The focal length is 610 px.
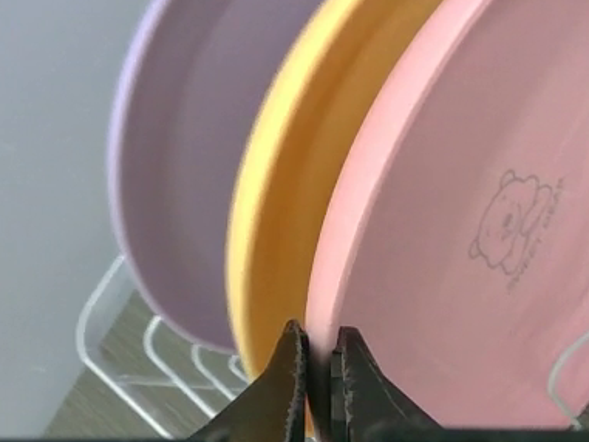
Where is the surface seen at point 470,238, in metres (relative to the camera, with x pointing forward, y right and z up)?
(0.168, 0.050, -0.005)

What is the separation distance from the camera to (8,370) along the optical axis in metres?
0.407

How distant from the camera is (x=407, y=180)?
144 mm

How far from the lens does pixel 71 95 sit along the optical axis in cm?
37.4

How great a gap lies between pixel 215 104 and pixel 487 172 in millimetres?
108

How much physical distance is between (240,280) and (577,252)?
0.121 metres

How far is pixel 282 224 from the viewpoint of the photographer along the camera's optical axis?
0.165 metres

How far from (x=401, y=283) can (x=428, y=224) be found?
0.055ft

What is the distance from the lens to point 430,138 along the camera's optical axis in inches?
5.65

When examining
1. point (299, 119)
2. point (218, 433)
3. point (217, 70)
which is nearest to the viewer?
point (218, 433)

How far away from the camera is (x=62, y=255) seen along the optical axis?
1.333 ft

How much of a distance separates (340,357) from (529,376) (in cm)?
12.6

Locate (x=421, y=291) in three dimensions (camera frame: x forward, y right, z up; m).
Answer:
(0.162, 0.034, -0.019)

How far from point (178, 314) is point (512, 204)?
12.8 centimetres

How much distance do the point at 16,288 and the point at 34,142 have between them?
0.093 metres

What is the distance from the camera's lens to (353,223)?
0.386ft

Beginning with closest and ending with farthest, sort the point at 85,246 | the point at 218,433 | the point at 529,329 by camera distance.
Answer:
the point at 218,433
the point at 529,329
the point at 85,246

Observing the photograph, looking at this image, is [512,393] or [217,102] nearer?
[512,393]

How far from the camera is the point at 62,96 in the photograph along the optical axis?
370mm

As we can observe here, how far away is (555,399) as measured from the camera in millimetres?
217

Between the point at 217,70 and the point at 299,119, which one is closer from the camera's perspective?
the point at 299,119

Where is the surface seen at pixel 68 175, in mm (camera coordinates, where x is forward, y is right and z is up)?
(390, -139, 28)

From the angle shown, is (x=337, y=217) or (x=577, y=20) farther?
(x=577, y=20)
